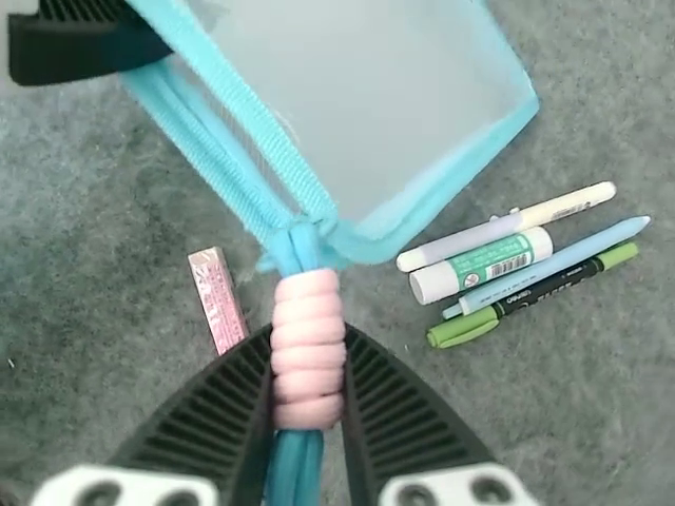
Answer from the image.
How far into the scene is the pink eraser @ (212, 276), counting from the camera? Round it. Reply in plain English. Seen from the camera, the pink eraser @ (212, 276) lies at a depth of 0.25 m.
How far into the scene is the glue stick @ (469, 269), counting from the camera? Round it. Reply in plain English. Seen from the camera, the glue stick @ (469, 269) lies at a depth of 0.26 m.
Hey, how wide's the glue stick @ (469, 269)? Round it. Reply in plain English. To fit around the glue stick @ (469, 269), the fingers should spread 0.02 m.
